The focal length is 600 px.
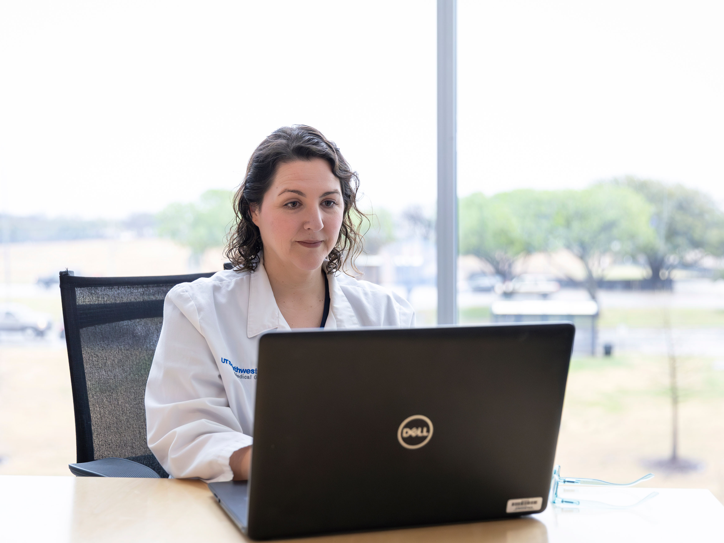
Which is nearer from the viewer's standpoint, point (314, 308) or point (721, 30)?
point (314, 308)

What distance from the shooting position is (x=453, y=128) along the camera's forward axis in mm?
2223

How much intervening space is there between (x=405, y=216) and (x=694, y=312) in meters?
1.16

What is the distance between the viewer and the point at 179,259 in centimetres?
254

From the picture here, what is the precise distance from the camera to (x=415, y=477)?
0.78 meters

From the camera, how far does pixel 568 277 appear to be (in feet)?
7.75

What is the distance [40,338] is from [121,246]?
0.54 metres

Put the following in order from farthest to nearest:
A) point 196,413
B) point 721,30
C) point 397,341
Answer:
point 721,30, point 196,413, point 397,341

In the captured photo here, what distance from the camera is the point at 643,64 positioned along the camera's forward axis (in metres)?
2.24

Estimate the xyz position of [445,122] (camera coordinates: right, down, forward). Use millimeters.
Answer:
(308, -550, 2223)

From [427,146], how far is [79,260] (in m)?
1.53

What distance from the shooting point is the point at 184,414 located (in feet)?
3.89

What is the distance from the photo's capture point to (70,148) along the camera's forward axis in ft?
7.93

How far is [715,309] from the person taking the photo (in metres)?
2.32

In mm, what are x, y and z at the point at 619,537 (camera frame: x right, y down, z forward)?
(357, 369, 839)

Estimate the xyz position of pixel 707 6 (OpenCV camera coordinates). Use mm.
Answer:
(1260, -967, 2218)

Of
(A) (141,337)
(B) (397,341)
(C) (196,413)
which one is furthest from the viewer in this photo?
(A) (141,337)

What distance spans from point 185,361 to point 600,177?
1.71m

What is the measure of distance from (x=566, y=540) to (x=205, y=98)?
210 cm

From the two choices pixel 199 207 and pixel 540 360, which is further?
pixel 199 207

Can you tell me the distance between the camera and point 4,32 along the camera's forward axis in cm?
243

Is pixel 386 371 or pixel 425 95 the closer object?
pixel 386 371

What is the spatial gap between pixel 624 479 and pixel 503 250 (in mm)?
1021
